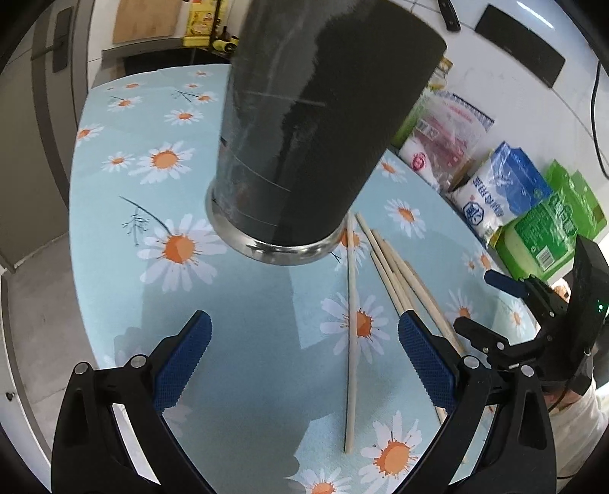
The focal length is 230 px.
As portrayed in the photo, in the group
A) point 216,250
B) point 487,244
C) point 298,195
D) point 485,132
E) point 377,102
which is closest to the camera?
point 377,102

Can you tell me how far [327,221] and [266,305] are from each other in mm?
68

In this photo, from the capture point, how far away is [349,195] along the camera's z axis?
14.6cm

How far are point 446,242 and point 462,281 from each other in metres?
0.055

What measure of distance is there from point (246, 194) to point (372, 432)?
0.166 metres

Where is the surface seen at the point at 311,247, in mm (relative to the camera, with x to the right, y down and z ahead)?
(6, 0, 169)

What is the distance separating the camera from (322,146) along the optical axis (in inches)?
3.92

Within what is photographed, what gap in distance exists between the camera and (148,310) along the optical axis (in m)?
0.112

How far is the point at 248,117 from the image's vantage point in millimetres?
96

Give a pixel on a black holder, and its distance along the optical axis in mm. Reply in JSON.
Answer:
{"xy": [304, 126], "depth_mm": 92}

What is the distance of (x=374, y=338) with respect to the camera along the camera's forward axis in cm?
15.0

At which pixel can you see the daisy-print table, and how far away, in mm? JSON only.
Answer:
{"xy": [247, 380], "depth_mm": 110}

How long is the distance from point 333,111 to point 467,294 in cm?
23.9

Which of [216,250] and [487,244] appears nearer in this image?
[216,250]

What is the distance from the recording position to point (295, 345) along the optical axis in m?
0.132

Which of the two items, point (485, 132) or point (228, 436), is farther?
point (485, 132)

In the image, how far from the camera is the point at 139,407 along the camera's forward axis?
4.2cm

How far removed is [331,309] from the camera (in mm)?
154

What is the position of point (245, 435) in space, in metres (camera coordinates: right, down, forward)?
(-0.031, 0.099, 0.091)
